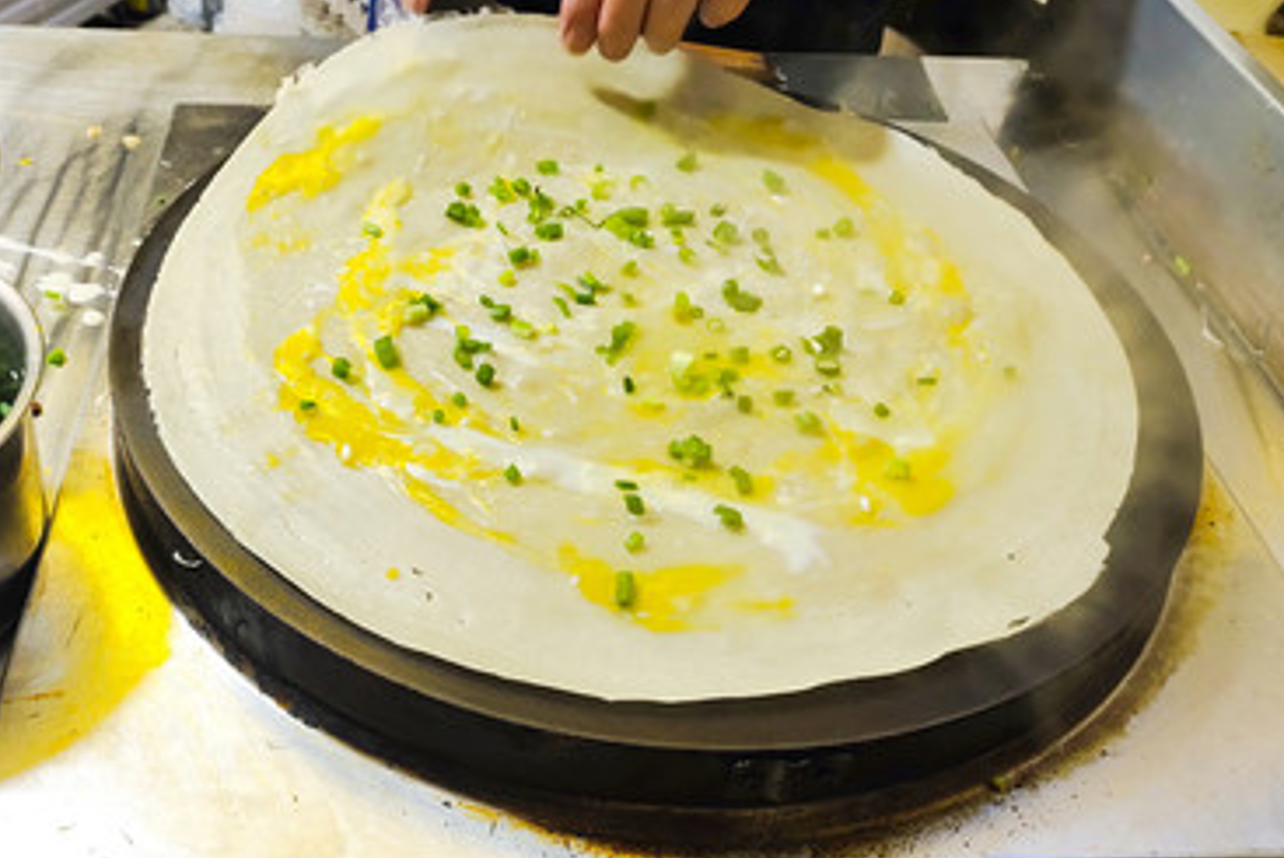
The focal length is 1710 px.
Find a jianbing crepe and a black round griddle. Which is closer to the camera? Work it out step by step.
Jianbing crepe: at (635, 376), depth ≈ 71.1 cm
Black round griddle: at (687, 744), depth ≈ 55.5 cm
Compare the depths: 55.5 < 71.1
Closer: black round griddle
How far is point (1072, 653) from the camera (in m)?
0.59
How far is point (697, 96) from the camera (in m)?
0.86
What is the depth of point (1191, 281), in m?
0.82
